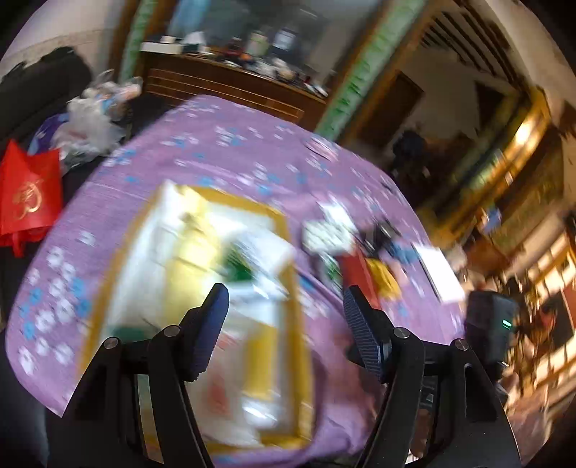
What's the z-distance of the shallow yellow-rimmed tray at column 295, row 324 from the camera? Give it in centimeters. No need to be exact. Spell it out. Twenty-one centimetres.
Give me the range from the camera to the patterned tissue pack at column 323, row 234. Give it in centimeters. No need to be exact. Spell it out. Thirty-five centimetres.
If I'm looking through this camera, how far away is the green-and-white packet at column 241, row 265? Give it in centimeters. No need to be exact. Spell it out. Twenty-one centimetres.
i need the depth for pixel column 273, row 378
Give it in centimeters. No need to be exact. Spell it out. Eighteen centimetres.
